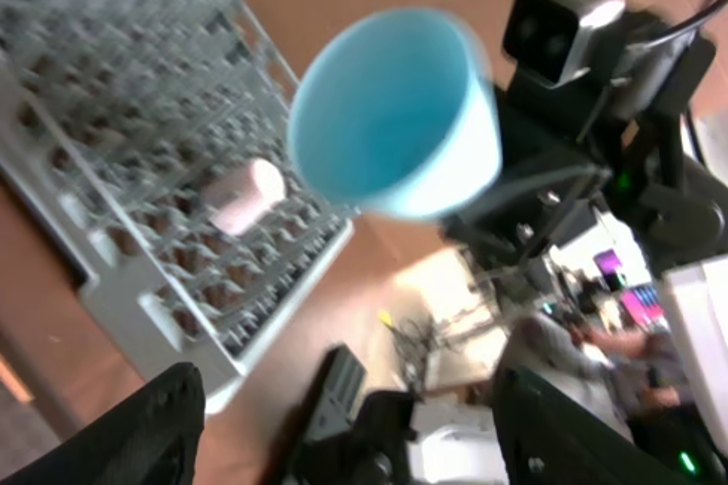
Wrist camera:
[INFO] the blue cup @ x=394, y=142 up/down from approach axis (gripper frame): up by 6 mm
[INFO] jaw tips to the blue cup @ x=394, y=142 forward along the gripper's axis: 141 mm
[INFO] required lateral move for the blue cup @ x=394, y=142: right
